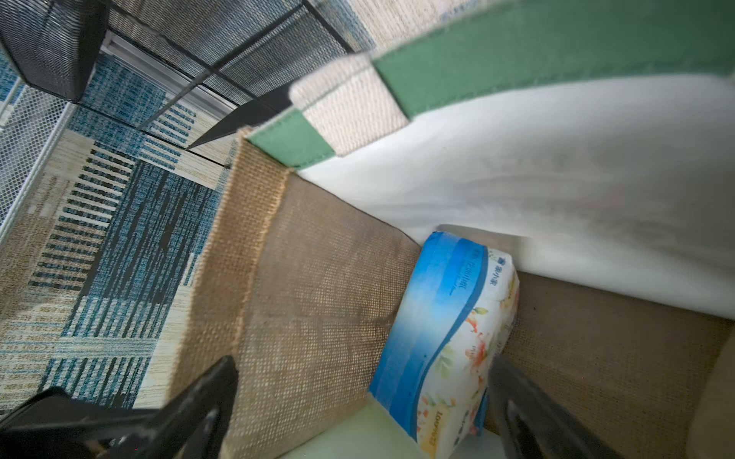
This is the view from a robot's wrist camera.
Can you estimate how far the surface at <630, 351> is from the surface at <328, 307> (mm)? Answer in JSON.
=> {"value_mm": 221}
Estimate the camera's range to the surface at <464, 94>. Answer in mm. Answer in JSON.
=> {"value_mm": 82}
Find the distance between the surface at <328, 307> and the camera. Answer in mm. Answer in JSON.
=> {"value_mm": 189}
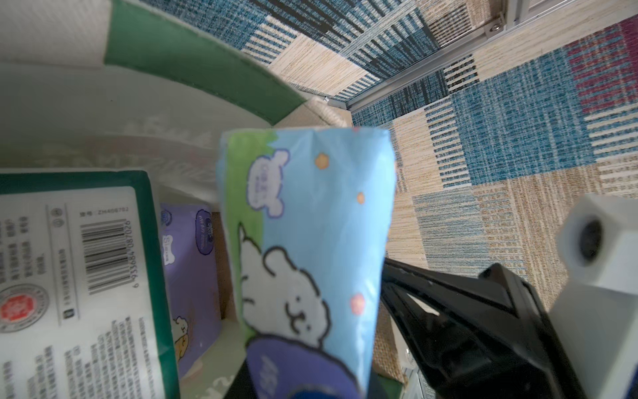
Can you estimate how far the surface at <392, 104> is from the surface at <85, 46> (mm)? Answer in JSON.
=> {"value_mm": 659}
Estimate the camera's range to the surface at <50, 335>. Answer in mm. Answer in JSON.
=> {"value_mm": 91}
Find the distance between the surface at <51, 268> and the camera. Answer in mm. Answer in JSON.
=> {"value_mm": 93}
